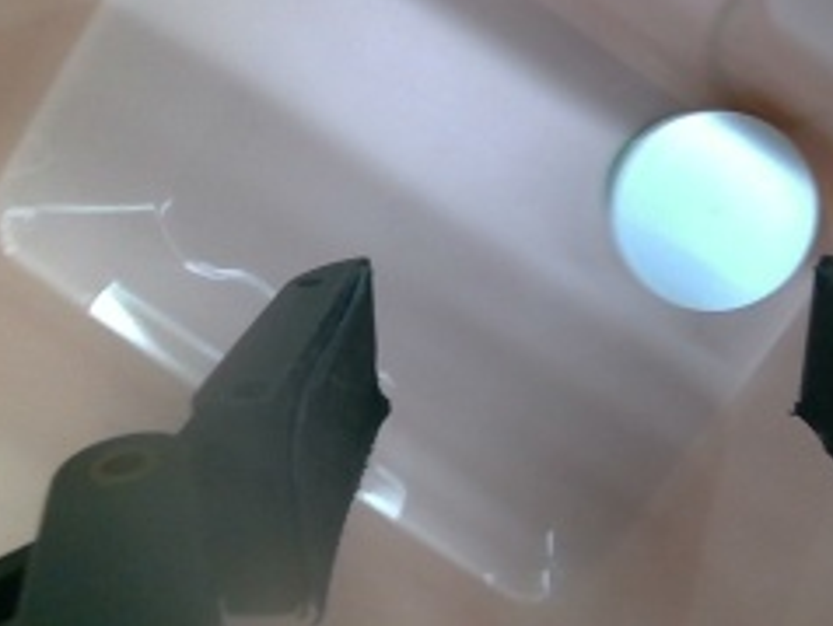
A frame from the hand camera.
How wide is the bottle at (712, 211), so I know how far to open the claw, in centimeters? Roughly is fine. 4 centimeters
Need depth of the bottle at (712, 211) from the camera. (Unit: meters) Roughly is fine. 0.15 meters
